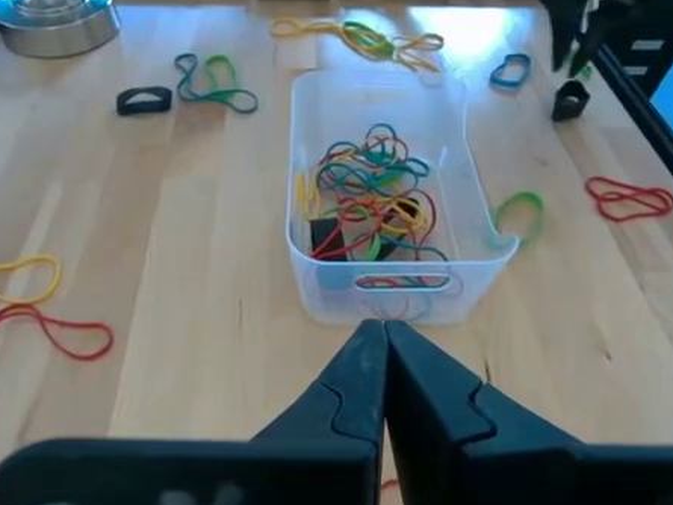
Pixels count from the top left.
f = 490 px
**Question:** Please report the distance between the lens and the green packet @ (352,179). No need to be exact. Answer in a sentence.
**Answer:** I can't answer that: there isn't a green packet in the photo.

**Question:** What's the distance to the surface at (233,372) from the camera position? No need to be exact. Answer in a sentence.
**Answer:** The photo places the surface at (233,372) at a depth of 0.31 m.

**Question:** Tell me if the surface at (393,348) is farther away than the surface at (514,415).
**Answer:** yep

